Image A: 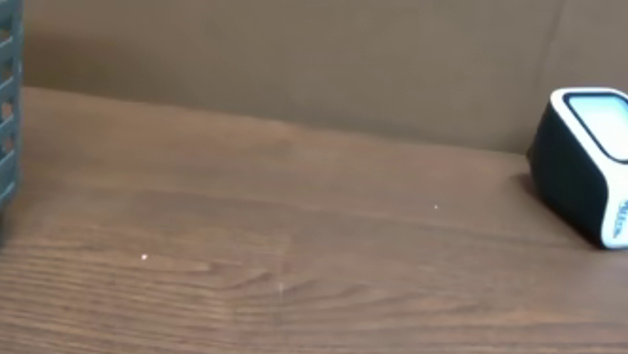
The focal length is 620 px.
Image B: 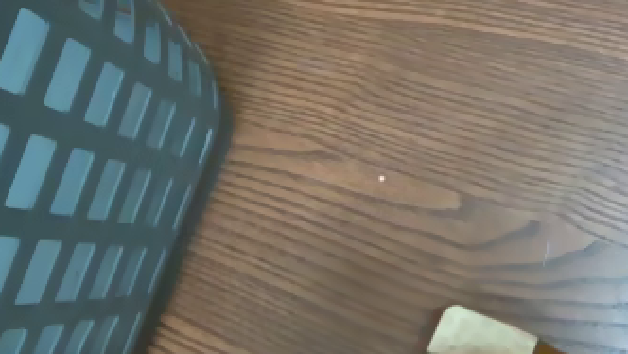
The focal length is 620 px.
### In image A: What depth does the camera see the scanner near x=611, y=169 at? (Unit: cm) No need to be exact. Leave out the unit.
46

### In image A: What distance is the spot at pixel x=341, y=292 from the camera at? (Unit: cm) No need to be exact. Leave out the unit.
39

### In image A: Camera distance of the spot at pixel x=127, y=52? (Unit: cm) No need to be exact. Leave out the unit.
63

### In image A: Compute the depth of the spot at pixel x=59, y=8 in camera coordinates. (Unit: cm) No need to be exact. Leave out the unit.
62

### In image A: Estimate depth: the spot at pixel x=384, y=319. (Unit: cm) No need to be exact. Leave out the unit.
37

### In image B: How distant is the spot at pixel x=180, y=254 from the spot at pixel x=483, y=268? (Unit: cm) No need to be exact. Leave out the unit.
18

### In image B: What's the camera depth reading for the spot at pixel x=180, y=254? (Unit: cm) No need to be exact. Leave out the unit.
37

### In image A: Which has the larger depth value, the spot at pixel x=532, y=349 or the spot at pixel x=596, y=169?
spot at pixel x=596, y=169

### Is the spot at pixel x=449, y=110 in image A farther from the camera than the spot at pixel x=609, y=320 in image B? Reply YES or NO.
YES

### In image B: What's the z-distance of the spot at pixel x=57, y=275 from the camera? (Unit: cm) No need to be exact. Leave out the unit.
24

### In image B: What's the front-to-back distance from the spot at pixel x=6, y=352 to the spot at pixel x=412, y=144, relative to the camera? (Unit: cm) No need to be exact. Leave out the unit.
11

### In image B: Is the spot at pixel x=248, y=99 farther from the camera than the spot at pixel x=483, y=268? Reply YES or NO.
YES

